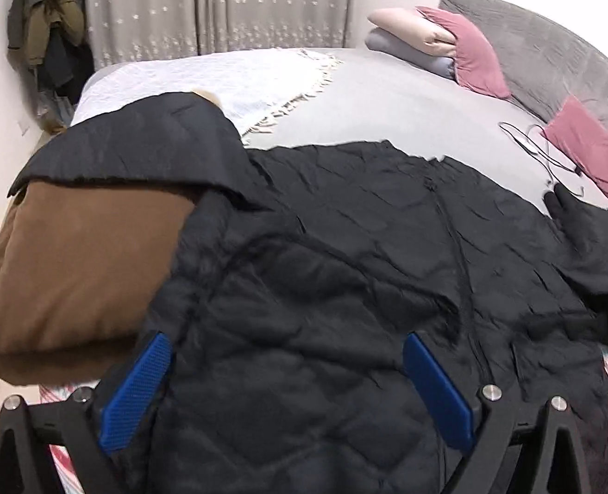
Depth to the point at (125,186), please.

The point at (125,186) appears at a camera distance of 235 mm.

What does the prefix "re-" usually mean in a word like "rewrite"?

It usually means "again", so "rewrite" means to write again.

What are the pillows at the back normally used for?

Resting the head on

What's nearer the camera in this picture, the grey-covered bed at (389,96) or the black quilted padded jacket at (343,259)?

In this photo, of the grey-covered bed at (389,96) and the black quilted padded jacket at (343,259), the one closer to the camera is the black quilted padded jacket.

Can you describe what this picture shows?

A black quilted jacket is spread out in front of two blue-padded gripper jaws, with a folded brown item beside it and a bed with pillows and curtains behind.

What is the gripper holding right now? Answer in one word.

Nothing

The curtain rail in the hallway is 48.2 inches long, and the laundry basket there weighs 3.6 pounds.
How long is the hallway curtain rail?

48.2 inches

